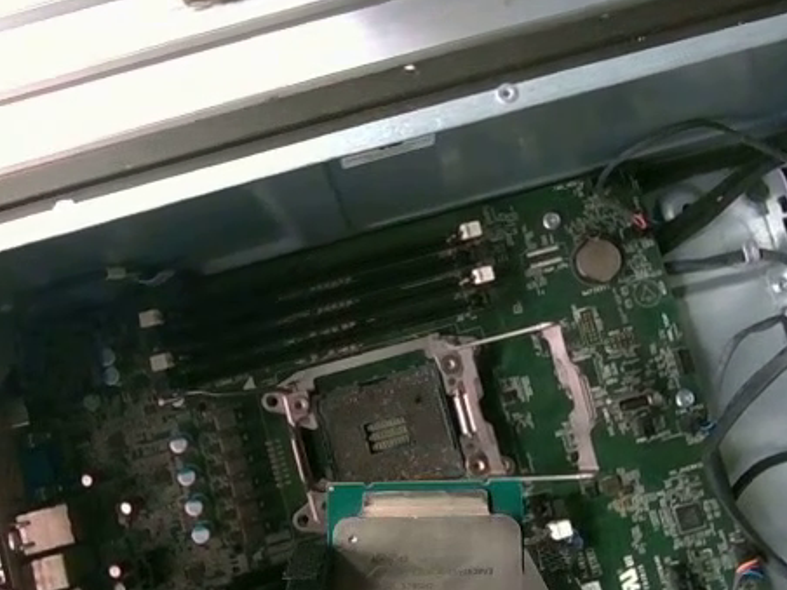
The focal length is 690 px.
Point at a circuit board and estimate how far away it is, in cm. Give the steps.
Location: (500, 336)
Edge pixels: (89, 542), (699, 398)
Size in the image = √((699 - 89)² + (542 - 398)²) = 627 px
Physical size ≈ 28.3 cm
Depth = focal length × physical size / size in the image = 690 × 28.3 / 627 = 31.1 cm
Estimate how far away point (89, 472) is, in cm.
31.6
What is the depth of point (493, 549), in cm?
15.6
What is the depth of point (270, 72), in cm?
34.7
